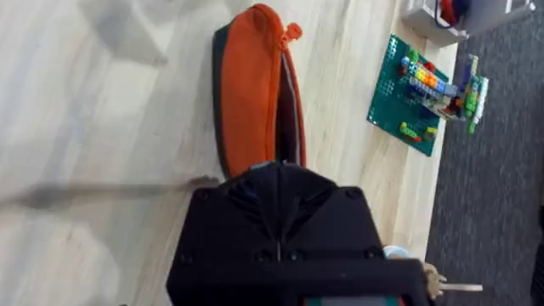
The camera is separated from the point at column 460, row 129 by 203 cm.
From where the picture was taken, the point at column 102, row 47 is about 32 cm away.
The point at column 171, row 209 appears at a camera distance of 35 cm.
The point at column 27, row 118 and the point at column 102, row 47 sit about 10 cm from each other.
The point at column 17, row 151 lies at roughly 29 cm from the camera.
Straight-line distance, the point at column 17, row 151 to the point at column 110, row 274: 15 cm.
From the viewpoint of this photo, the point at column 110, row 274 is 32 cm away.
Measured point to point, the point at column 460, row 129 and the point at column 171, row 209 are 215 cm apart.
